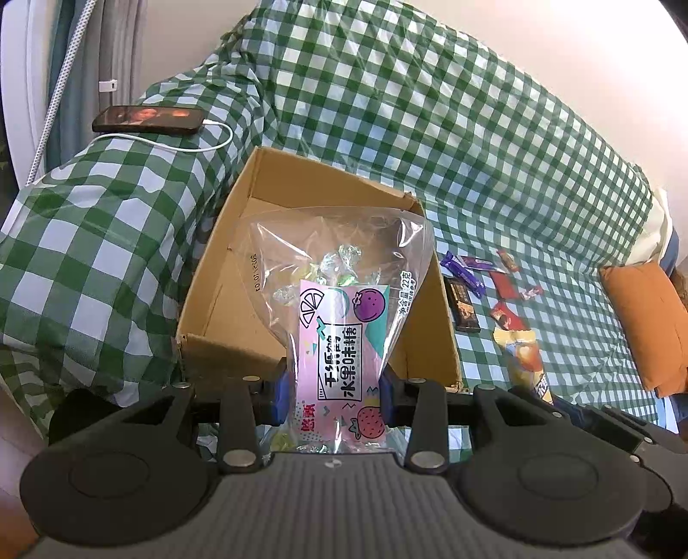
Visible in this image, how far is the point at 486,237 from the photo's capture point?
761 mm

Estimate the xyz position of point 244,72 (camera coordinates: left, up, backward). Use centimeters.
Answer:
(18.8, 44.4, -53.1)

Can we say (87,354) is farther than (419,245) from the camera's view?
Yes

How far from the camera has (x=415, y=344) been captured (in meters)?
0.405

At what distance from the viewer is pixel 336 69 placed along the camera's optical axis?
1.889 feet

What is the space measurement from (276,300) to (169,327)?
0.234 m

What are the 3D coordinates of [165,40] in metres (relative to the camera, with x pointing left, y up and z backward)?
(0.503, 0.731, -0.629)

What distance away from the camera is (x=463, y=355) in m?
0.497

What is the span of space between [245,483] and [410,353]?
1.252 ft

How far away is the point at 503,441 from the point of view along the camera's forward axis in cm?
6.1

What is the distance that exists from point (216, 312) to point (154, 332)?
9.1cm

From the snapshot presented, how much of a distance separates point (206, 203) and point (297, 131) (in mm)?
361

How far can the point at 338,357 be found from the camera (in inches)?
5.12

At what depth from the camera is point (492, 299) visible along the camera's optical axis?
622mm

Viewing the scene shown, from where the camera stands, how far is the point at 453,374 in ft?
1.027

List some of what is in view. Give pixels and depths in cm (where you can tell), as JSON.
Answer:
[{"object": "candy bag", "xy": [340, 327], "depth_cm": 13.3}, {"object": "orange cushion", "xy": [649, 318]}, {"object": "cardboard box", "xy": [224, 301], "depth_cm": 37.3}]

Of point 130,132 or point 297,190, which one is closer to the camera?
point 130,132

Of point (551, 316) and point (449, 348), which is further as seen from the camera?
point (551, 316)
